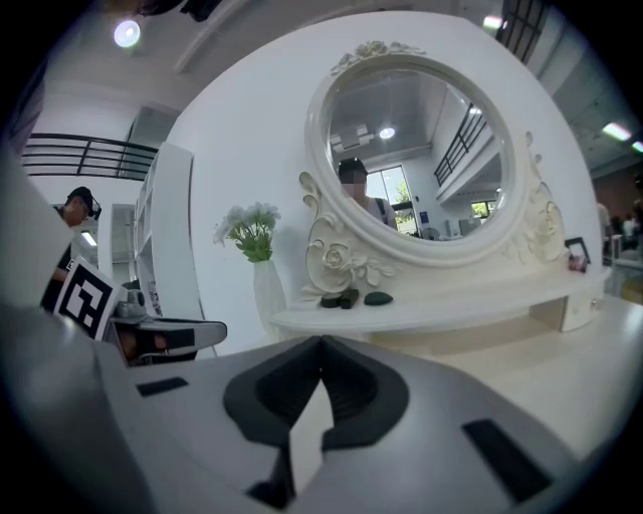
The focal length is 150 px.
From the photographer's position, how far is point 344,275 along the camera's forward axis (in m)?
0.331

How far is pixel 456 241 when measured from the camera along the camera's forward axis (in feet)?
0.744

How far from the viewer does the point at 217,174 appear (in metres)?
0.613

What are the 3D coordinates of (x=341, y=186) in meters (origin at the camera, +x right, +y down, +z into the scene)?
(0.039, -0.161, 0.308)

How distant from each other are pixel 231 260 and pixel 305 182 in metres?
0.462

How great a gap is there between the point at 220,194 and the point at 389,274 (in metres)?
0.768

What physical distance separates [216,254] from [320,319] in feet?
2.158

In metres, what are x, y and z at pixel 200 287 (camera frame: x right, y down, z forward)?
(-0.744, 0.167, 0.766)

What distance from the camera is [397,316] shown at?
0.200 m

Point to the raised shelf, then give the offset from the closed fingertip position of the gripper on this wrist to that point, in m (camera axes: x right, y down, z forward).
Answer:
(431, 306), offset (0.179, 0.021, 0.099)

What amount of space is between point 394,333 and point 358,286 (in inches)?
5.15

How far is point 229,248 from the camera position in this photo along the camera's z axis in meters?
0.585

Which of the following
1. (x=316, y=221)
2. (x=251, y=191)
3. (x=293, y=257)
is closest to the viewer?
(x=316, y=221)

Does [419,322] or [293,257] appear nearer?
[419,322]

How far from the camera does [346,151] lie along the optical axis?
33.6 centimetres

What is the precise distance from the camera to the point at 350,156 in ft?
1.099

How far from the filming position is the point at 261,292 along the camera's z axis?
32.9 centimetres

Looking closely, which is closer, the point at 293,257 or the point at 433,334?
the point at 433,334
